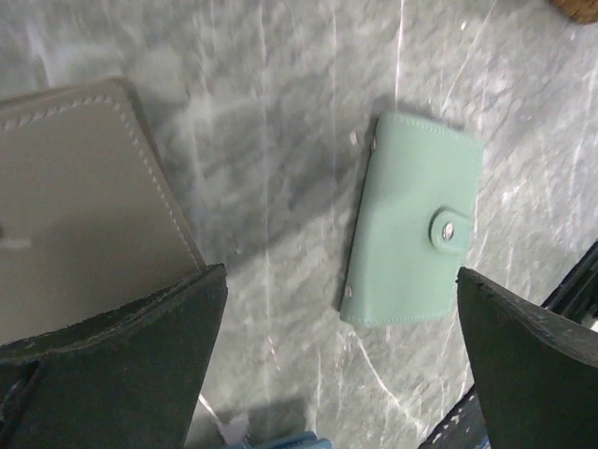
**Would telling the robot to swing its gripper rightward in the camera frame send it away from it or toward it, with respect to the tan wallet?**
away from it

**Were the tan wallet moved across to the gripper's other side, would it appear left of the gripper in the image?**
no

